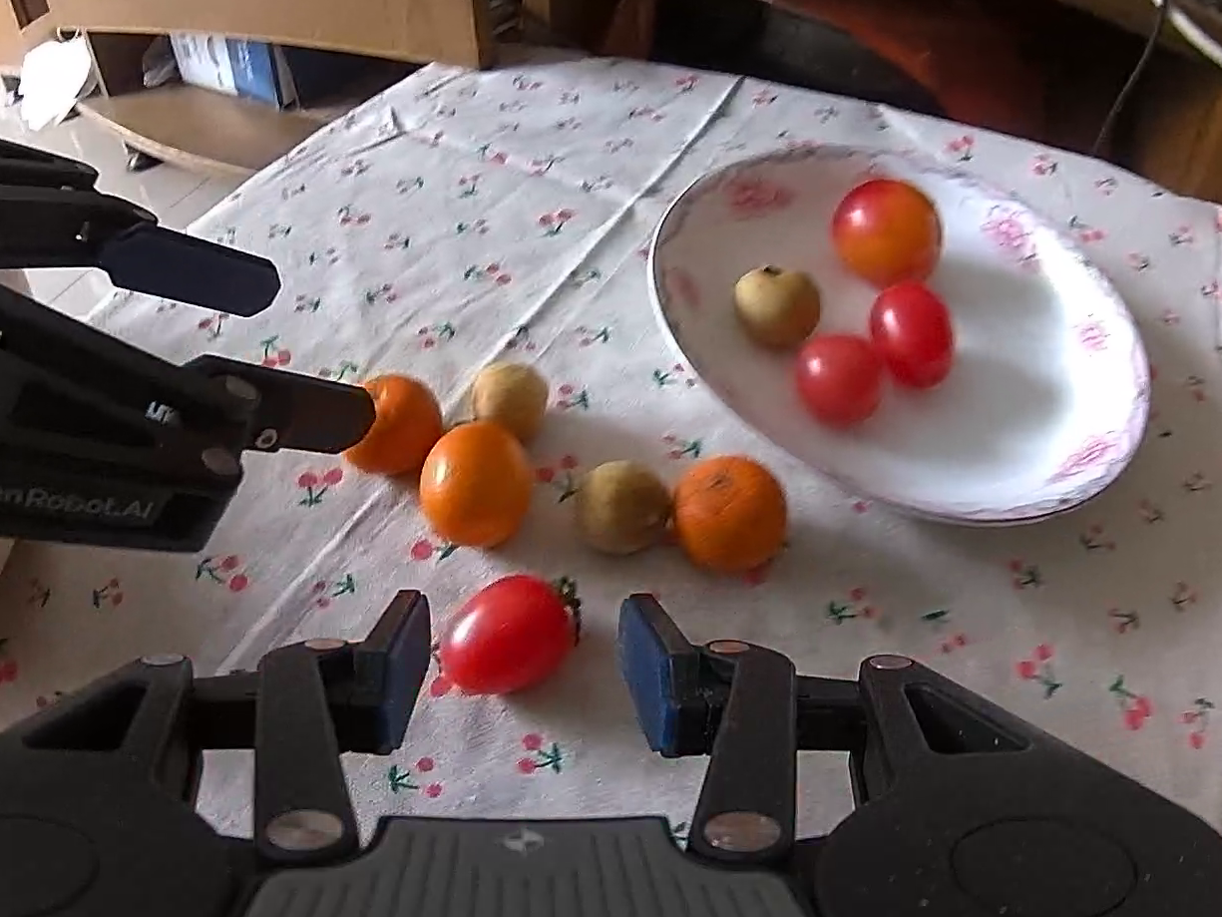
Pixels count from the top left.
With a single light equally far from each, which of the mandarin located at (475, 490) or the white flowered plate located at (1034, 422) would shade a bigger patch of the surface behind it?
the white flowered plate
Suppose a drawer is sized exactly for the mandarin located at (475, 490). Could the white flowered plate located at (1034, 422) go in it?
no
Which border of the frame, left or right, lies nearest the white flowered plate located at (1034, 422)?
right
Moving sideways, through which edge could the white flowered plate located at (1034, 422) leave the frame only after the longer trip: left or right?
left
